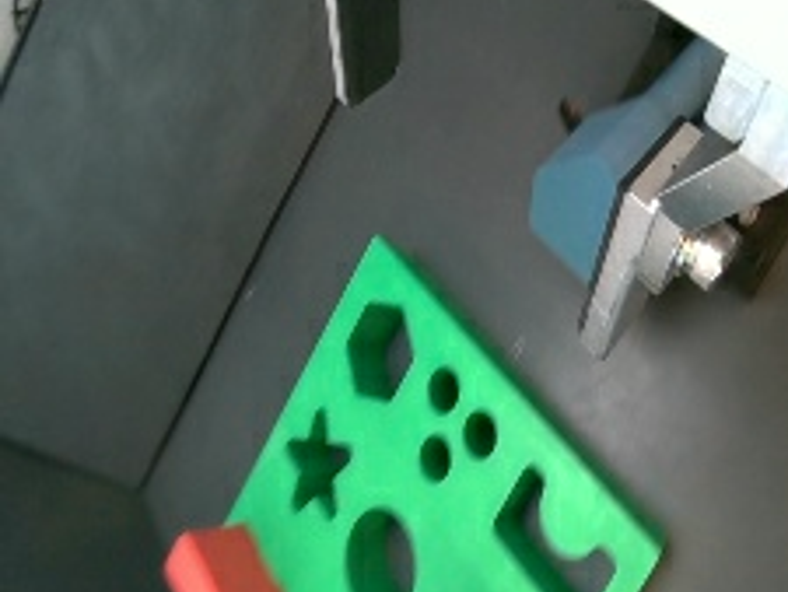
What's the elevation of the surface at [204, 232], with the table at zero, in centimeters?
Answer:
3.9 cm
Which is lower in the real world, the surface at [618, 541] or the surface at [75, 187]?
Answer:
the surface at [618, 541]
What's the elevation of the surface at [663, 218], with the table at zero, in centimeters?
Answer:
24.9 cm
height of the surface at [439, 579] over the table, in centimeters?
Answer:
4.9 cm
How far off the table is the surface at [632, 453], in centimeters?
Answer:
0.0 cm
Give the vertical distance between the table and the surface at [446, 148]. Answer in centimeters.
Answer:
0.0 cm
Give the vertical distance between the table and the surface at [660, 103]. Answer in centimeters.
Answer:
10.7 cm
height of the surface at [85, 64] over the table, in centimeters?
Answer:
13.3 cm
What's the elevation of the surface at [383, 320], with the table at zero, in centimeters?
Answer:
2.4 cm
